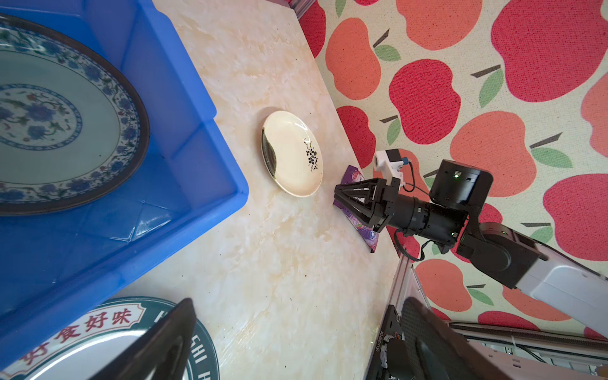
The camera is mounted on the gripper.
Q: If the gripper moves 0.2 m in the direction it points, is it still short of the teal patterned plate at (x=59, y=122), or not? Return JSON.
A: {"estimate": false}
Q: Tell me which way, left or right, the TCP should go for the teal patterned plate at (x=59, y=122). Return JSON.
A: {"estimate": "left"}
